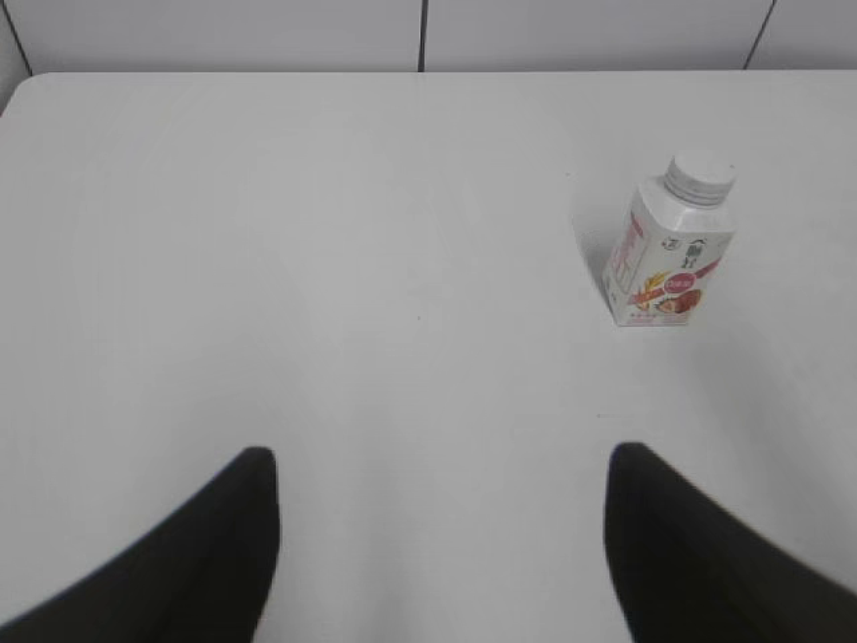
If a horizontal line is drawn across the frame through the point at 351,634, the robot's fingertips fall above it.
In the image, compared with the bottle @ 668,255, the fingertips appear lower.
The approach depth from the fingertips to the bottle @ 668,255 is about 26.3 centimetres.
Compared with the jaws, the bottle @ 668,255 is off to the right.
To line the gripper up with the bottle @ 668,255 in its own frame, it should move 13.2 centimetres to the right and 3.4 centimetres down.
